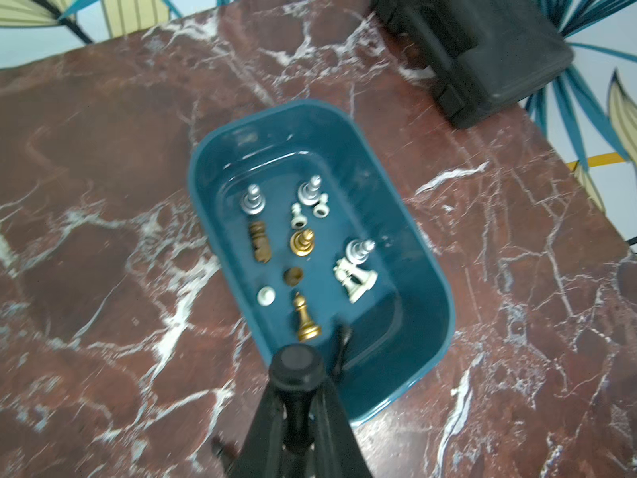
The depth of the spot at pixel (240, 357) is 24 cm.
From the lens, the spot at pixel (456, 153) is about 38 cm away.
Of the spot at pixel (421, 173) and the spot at pixel (307, 131), nearest the camera position is the spot at pixel (307, 131).
The segment joining the spot at pixel (421, 173) and the spot at pixel (318, 290) has a length of 20 cm.
